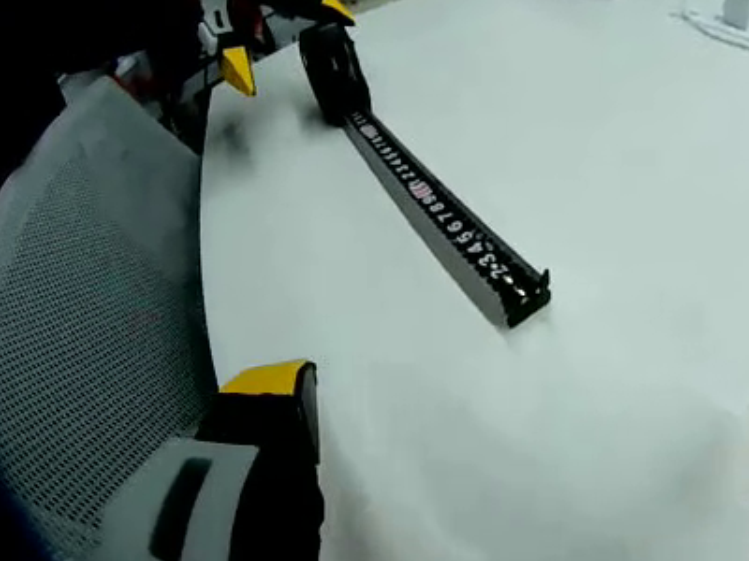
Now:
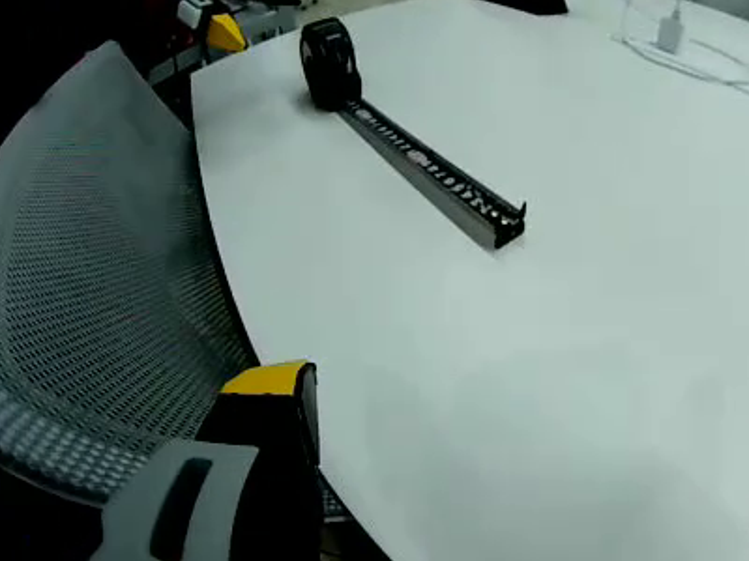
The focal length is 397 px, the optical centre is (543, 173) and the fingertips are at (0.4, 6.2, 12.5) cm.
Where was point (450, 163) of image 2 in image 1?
[458, 200]
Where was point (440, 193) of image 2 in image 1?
[444, 243]
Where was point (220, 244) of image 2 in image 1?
[204, 281]
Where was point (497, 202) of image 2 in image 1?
[513, 262]
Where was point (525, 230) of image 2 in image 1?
[548, 302]
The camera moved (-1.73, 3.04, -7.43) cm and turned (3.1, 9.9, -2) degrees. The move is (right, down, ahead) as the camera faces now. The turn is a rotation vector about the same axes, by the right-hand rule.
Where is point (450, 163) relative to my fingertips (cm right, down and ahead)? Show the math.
Match in image 1: (458, 200)
Lens distortion: small
With the camera's turn undone = (458, 200) rotated by (-3.1, -9.9, 2) degrees = (381, 219)
Shift in x = 381 − 450 = -69 px
Pixels from centre = 381 − 543 = -162 px
Depth = (focal length × move right − pixels from centre × move ahead) / shift = (397 × (-1.73) − (-162) × (-7.43)) / (-69) = (-686.81 − 1203.66) / (-69) = -1890.47 / (-69) = 27.4 cm
Right of the camera = (x − centre x) × depth / focal length = (450 − 543) × 27.4 / 397 = -6.4 cm
Down from the camera = (y − centre y) × depth / focal length = (163 − 173) × 27.4 / 397 = -0.7 cm
From the fingertips = (right, down, depth) − fingertips = (-6.4, -0.7, 27.4) − (0.4, 6.2, 12.5) = (-6.8, -6.9, 14.9) cm
Between the fingers? no
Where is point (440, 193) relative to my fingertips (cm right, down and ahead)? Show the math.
Match in image 1: (444, 243)
Lens distortion: small
With the camera's turn undone = (444, 243) rotated by (-3.1, -9.9, 2) degrees = (362, 266)
Shift in x = 362 − 440 = -78 px
Pixels from centre = 362 − 543 = -181 px
Depth = (focal length × move right − pixels from centre × move ahead) / shift = (397 × (-1.73) − (-181) × (-7.43)) / (-78) = (-686.81 − 1344.83) / (-78) = -2031.64 / (-78) = 26.0 cm
Right of the camera = (x − centre x) × depth / focal length = (440 − 543) × 26.0 / 397 = -6.7 cm
Down from the camera = (y − centre y) × depth / focal length = (193 − 173) × 26.0 / 397 = 1.3 cm
From the fingertips = (right, down, depth) − fingertips = (-6.7, 1.3, 26.0) − (0.4, 6.2, 12.5) = (-7.1, -4.9, 13.5) cm
Between the fingers? no
